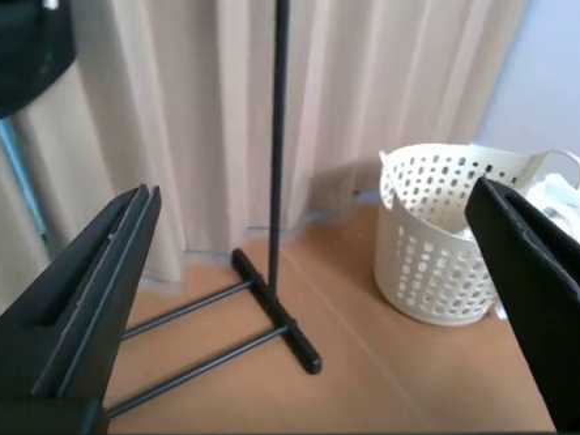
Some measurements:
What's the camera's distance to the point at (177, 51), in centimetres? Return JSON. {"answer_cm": 81.9}
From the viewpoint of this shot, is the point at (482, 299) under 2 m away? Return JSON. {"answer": true}
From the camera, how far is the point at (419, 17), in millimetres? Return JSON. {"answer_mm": 1063}
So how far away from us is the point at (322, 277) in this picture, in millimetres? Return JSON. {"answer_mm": 1172}
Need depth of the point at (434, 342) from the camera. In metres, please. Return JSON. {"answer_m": 1.030}
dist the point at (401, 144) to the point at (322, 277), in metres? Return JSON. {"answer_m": 0.519}
